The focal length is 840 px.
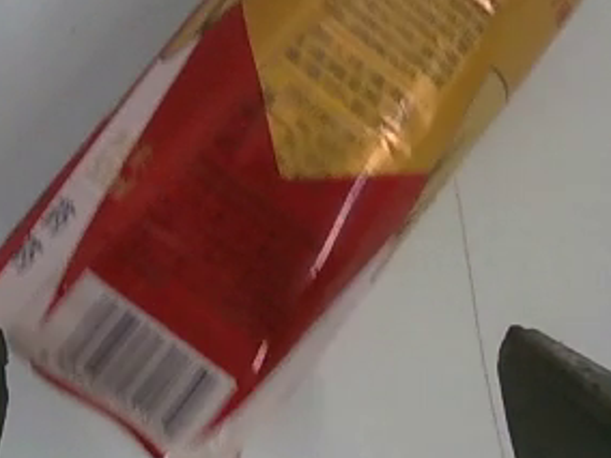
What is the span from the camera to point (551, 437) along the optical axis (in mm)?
124

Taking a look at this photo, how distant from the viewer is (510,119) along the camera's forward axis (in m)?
0.22

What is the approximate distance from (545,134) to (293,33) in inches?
3.41

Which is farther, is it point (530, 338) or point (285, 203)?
point (285, 203)

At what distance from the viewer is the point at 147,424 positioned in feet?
0.52

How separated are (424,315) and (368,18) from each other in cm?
8.5

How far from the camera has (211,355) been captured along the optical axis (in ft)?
0.51

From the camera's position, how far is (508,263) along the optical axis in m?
0.22

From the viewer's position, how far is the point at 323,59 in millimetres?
161

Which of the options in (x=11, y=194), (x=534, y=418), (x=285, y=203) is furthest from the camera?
(x=11, y=194)

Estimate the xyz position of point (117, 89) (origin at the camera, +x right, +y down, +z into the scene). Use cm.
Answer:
(-4.8, -3.6, 21.3)

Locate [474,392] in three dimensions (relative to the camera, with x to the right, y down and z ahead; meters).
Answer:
(0.043, 0.042, 0.217)

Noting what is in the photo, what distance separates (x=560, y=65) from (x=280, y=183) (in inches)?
3.89

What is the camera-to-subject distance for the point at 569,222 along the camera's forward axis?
8.63 inches

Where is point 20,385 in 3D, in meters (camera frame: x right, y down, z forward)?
(-0.073, 0.040, 0.210)

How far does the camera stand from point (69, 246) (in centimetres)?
16.3

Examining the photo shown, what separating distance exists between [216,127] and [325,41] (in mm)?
27

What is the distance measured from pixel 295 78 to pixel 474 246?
0.261 ft

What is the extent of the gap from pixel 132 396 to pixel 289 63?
0.07m

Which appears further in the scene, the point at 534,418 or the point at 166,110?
the point at 166,110

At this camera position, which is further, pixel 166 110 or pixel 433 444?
pixel 433 444

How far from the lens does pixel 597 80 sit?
0.22m

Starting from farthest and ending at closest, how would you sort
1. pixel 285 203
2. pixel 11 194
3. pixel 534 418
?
pixel 11 194, pixel 285 203, pixel 534 418
